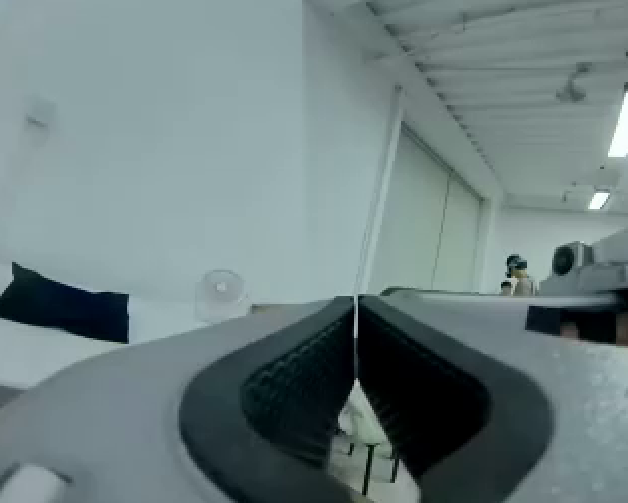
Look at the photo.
[INFO] the point at (469, 39) range from camera: 153 cm
[INFO] the point at (292, 248)-the point at (141, 238) closer to camera: the point at (141, 238)
[INFO] depth to the point at (504, 129): 257 cm
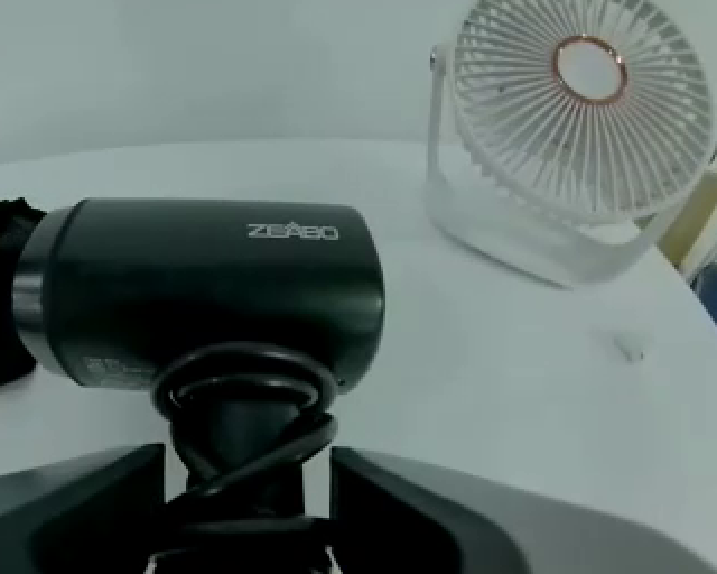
[INFO] the point at (126, 189) range from camera: 26 cm
[INFO] the point at (285, 52)-the point at (299, 252) closer to camera: the point at (299, 252)
[INFO] depth to the point at (155, 283): 9 cm
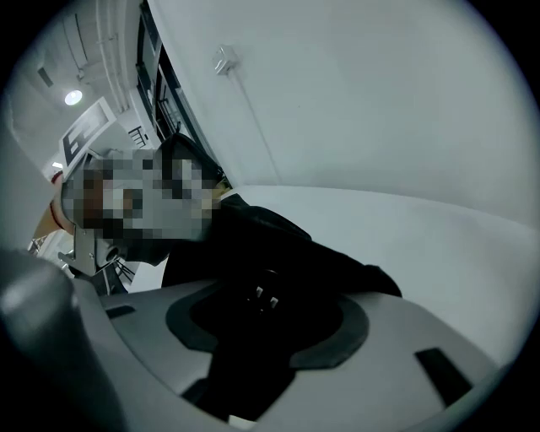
[INFO] the point at (311, 113) range from camera: 26 cm
[INFO] the point at (329, 106)-the point at (251, 159) closer to camera: the point at (329, 106)
[INFO] depth to the point at (171, 116): 155 cm
